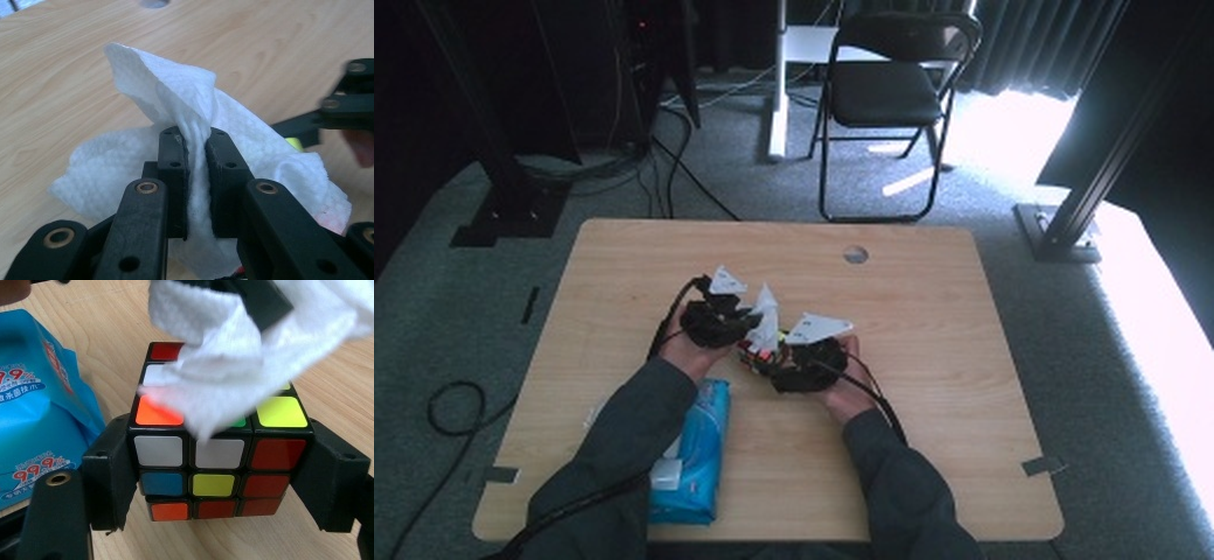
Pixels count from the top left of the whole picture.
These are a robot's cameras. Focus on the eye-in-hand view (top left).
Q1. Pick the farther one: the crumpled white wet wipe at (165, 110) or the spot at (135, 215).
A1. The crumpled white wet wipe at (165, 110).

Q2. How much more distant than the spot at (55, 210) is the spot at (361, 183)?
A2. About 1.6 inches.

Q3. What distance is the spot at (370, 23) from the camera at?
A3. About 14.0 inches.

